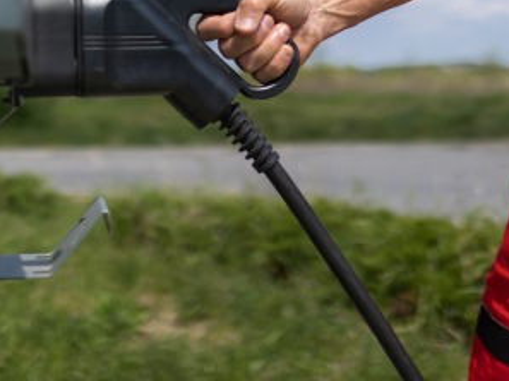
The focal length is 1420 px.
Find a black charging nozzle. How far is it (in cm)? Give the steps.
Pixel: (136, 47)
Opposite edges: (33, 30), (293, 78)
Span in the image = sqrt((293 - 33)^2 + (78 - 30)^2) = 264 px
Real span: about 26.6 cm
Distance from the camera = focal length * real span / span in the image = 1420 * 26.6 / 264 = 143.1 cm
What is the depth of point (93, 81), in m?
1.423
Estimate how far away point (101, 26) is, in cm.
142.2
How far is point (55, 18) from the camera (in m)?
1.420
